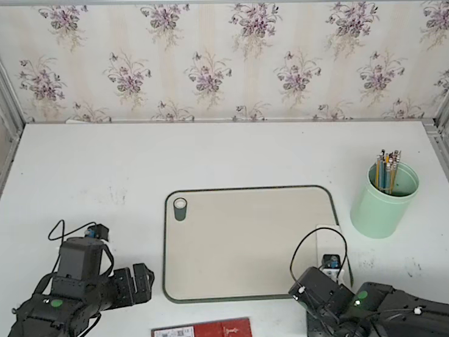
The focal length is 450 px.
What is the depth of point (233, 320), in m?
0.866
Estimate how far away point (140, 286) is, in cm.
77.1
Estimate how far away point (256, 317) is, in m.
0.888
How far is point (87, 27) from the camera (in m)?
1.063
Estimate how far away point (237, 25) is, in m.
1.068
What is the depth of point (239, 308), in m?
0.898
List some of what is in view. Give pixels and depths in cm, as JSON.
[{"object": "coloured pencils bundle", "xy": [387, 162], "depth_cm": 90.7}, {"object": "red flat box", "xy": [213, 336], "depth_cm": 84.8}]
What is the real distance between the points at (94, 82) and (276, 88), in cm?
48.6
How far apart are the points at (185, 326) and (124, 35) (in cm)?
68.3
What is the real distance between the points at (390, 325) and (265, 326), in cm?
34.3
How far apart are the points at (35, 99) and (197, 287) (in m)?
0.691
